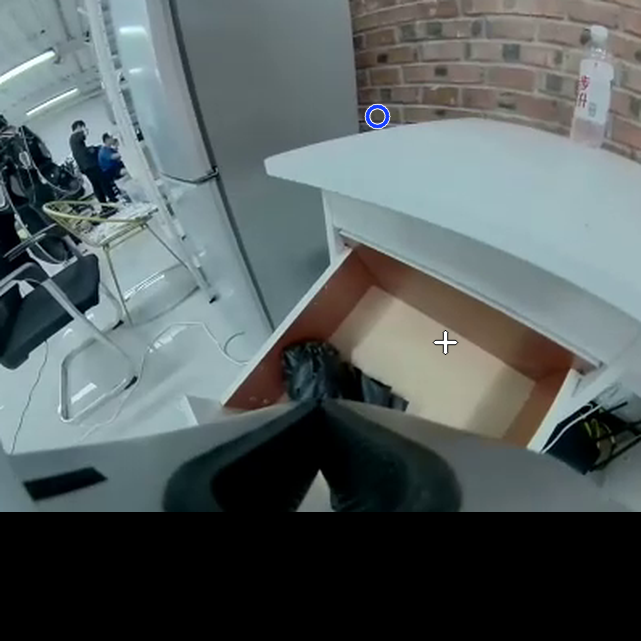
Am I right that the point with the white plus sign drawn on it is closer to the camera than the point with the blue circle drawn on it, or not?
Yes.
